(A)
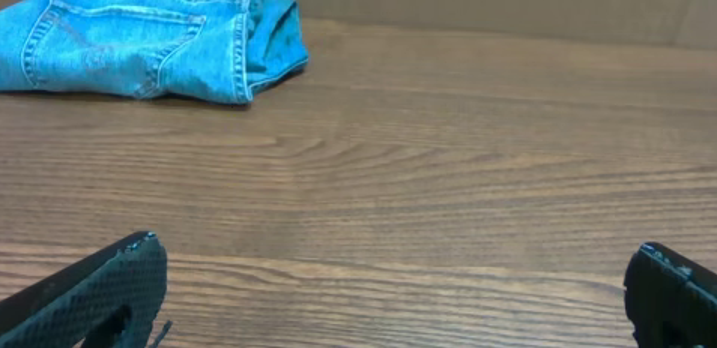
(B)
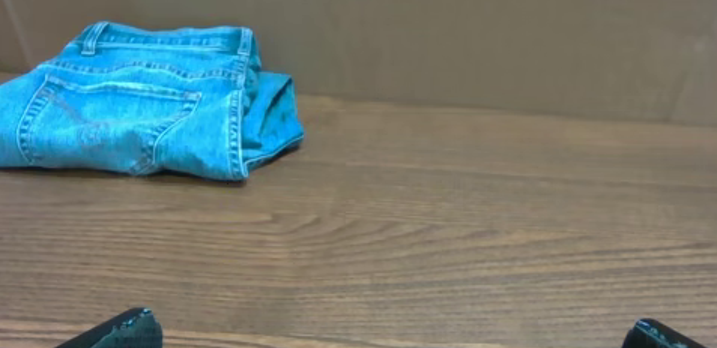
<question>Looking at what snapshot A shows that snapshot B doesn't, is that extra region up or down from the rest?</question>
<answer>Down.</answer>
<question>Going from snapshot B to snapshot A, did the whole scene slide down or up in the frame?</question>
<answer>Up.</answer>
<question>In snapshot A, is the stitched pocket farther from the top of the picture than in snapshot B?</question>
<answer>No.</answer>
